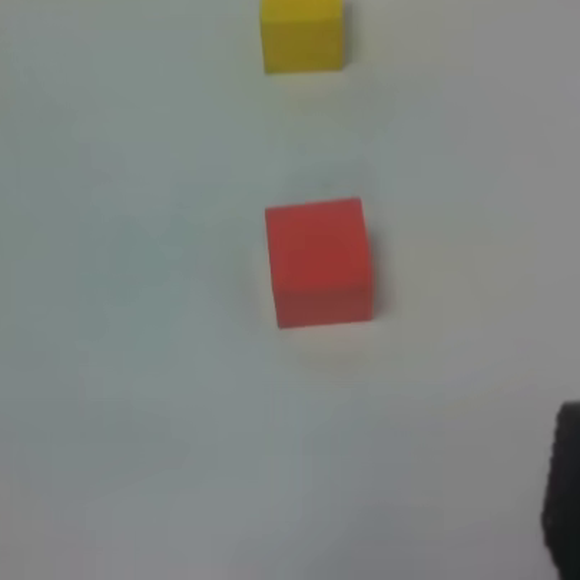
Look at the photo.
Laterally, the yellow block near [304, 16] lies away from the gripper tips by 7.1 centimeters right.
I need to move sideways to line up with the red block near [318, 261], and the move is 6.3 centimeters right.
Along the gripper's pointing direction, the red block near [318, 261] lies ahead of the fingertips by 22.0 centimeters.
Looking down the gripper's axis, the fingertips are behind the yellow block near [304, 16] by 32.9 centimeters.
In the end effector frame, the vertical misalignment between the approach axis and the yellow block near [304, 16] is 0.9 centimeters up.
